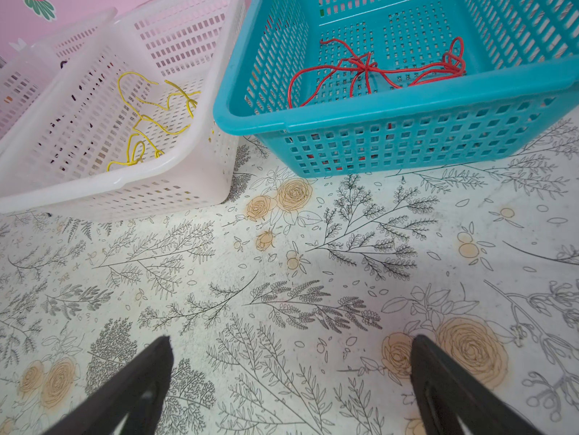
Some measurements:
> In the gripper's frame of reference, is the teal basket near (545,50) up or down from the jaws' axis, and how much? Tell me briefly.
I'd say 10.6 centimetres up.
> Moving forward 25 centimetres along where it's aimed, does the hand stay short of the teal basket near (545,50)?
No
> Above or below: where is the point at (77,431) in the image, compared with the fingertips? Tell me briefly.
The point at (77,431) appears below the fingertips in the image.
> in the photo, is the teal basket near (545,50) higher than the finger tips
Yes.
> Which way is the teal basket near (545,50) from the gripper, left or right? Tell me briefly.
right
